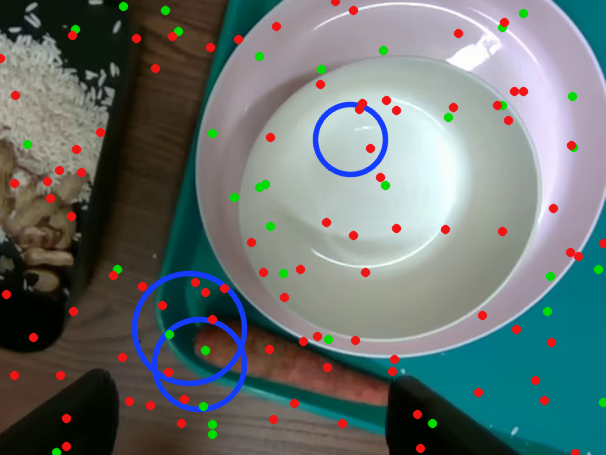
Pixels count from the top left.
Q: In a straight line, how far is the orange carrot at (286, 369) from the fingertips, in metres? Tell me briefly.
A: The fingertips are 0.154 m from the orange carrot at (286, 369).
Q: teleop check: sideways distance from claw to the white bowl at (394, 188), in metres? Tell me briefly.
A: Probably 0.070 m right.
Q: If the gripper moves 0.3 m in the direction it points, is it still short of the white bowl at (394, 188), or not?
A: No.
